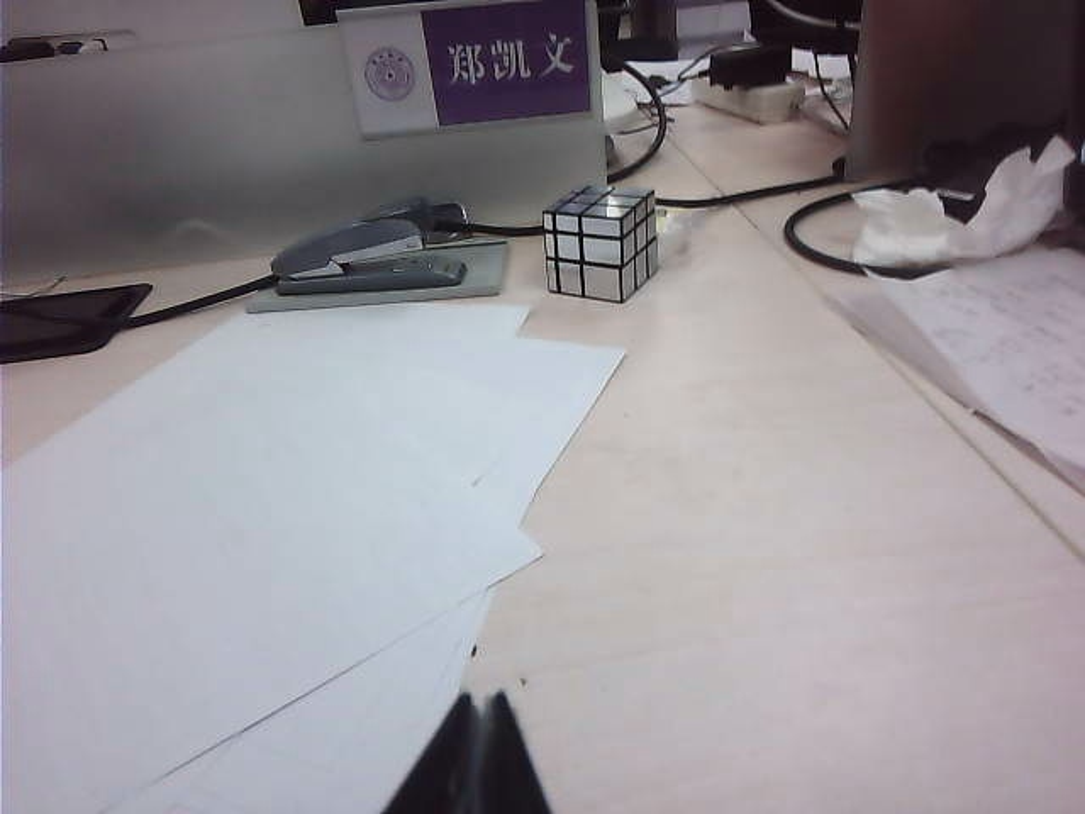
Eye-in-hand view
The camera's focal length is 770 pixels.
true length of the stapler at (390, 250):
13.9 centimetres
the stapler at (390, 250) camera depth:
54.2 centimetres
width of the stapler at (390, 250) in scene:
5.1 centimetres
